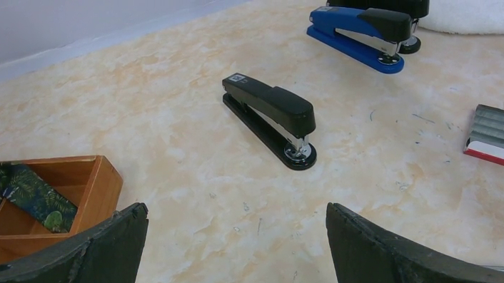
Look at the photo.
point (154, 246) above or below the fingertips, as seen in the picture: below
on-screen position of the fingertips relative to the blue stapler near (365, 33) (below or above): below
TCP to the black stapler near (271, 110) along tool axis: 16.4 cm
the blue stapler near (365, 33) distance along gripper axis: 30.9 cm
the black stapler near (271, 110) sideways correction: 3.6 cm right
